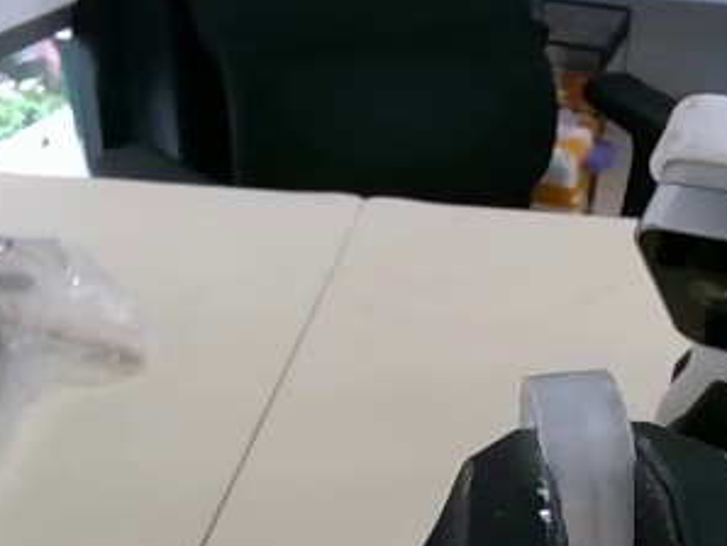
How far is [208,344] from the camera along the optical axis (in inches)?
19.89

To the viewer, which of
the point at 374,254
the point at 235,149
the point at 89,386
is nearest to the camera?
the point at 89,386

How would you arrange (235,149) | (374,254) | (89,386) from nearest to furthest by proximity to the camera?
(89,386)
(374,254)
(235,149)

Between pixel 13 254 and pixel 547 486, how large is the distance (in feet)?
1.43

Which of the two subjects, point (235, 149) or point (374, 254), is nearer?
point (374, 254)

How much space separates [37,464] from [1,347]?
6.6 cm

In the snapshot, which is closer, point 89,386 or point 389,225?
point 89,386

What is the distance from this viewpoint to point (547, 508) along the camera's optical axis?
0.250 ft

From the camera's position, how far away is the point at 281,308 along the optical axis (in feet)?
1.77

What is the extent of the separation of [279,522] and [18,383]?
0.15 meters

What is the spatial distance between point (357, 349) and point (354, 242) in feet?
0.40

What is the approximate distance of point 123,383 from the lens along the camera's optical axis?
473 millimetres

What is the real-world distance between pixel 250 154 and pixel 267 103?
53 millimetres

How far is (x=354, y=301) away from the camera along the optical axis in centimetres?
54.9

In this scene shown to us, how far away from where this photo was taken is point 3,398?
450 millimetres

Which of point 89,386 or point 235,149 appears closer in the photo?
point 89,386

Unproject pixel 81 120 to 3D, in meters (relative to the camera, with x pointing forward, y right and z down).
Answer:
(1.157, -0.312, -0.168)

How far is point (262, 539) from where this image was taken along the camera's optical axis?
38.5 centimetres

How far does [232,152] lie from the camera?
100.2 cm

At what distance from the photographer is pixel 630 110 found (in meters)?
1.06

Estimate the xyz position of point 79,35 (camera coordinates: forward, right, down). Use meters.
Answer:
(1.124, -0.303, -0.254)

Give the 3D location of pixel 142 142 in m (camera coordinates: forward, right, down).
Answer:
(1.140, -0.242, -0.142)

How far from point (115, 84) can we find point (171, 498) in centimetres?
80.3
